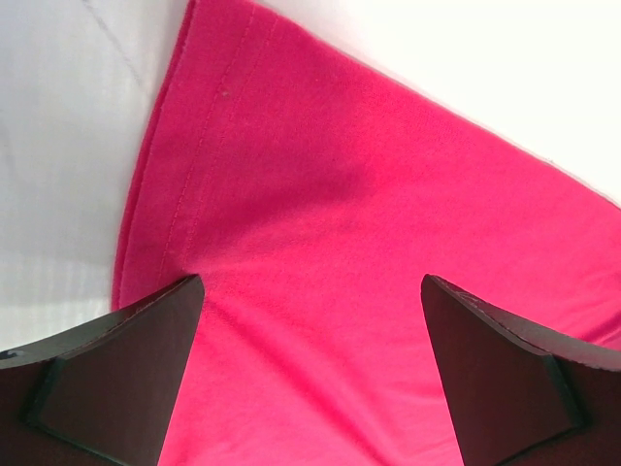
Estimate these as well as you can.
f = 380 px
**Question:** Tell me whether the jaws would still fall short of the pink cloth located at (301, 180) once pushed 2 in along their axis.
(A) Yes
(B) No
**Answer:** B

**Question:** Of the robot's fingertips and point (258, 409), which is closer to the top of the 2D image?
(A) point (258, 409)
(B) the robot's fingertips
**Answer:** B

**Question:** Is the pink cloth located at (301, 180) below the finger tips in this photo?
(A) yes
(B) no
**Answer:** B

